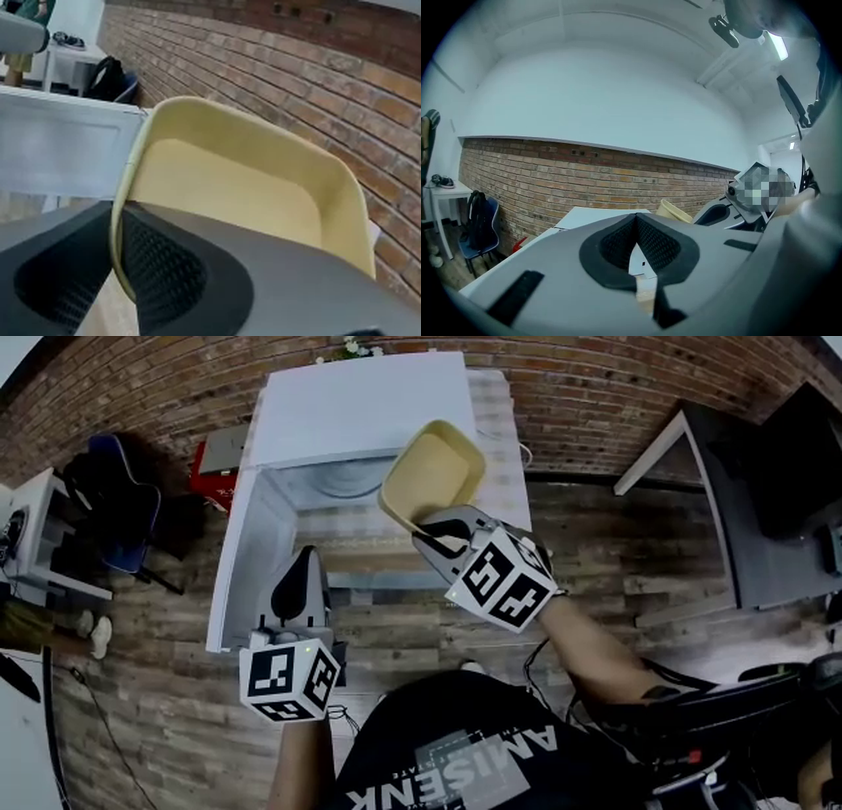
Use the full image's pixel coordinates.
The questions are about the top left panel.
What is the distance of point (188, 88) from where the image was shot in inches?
42.58

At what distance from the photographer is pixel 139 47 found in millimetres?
1389

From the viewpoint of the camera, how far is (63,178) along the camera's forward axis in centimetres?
44.8

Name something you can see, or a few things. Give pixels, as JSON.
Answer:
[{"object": "container", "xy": [249, 175]}]

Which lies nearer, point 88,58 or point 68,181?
point 68,181

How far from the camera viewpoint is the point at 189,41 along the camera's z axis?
40.64 inches

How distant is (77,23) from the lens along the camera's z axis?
1.877m

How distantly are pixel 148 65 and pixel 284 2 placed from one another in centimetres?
92.7

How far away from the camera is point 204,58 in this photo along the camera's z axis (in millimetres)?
981

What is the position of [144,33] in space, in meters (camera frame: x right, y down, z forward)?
(-0.415, -0.909, 1.333)

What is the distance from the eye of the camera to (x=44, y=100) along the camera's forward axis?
1.019 ft

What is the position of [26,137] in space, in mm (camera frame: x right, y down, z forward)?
(-341, -35, 341)

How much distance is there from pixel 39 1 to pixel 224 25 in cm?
142.9

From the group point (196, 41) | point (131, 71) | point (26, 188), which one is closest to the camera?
point (26, 188)

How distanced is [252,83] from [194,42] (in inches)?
16.27

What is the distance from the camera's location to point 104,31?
1875 mm

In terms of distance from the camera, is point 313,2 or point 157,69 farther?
point 157,69

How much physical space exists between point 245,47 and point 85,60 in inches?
57.11
